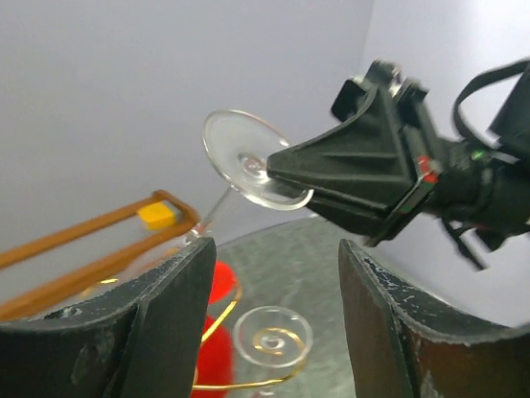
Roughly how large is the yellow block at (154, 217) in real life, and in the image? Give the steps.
Real span ≈ 4.5 cm
Edges: (142, 221), (173, 211)
Span in the image = sqrt((173 - 142)^2 + (221 - 211)^2) = 33 px
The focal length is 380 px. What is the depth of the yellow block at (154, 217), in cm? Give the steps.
Distance = focal length * real span / span in the image = 380 * 4.5 / 33 = 51.8 cm
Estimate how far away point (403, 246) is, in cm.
103.5
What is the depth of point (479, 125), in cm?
80.4
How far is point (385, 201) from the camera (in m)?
0.21
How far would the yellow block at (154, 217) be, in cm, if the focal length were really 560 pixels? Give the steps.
Distance = focal length * real span / span in the image = 560 * 4.5 / 33 = 76.4 cm
